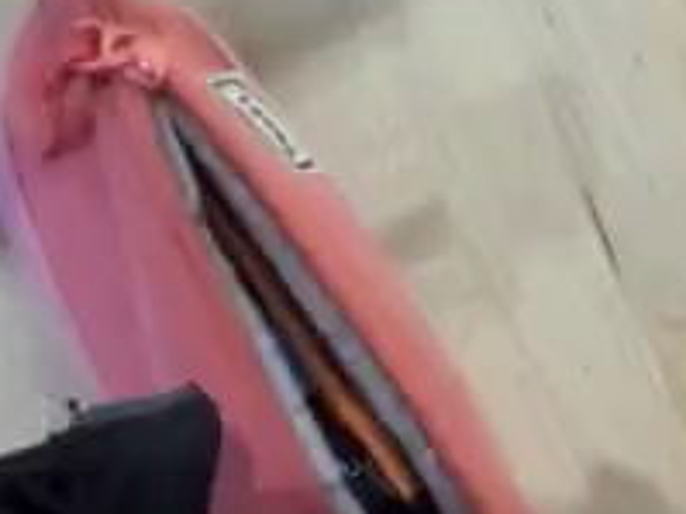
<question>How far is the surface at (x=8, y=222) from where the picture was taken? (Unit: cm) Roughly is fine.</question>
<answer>38 cm</answer>
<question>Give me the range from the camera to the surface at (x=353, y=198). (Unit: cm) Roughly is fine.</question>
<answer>39 cm</answer>
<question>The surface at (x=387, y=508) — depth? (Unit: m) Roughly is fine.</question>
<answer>0.31 m</answer>
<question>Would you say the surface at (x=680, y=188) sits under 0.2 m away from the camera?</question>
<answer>No</answer>
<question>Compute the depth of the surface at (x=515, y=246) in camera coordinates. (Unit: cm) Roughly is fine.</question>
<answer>40 cm</answer>
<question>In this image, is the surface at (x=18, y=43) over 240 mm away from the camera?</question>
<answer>Yes</answer>
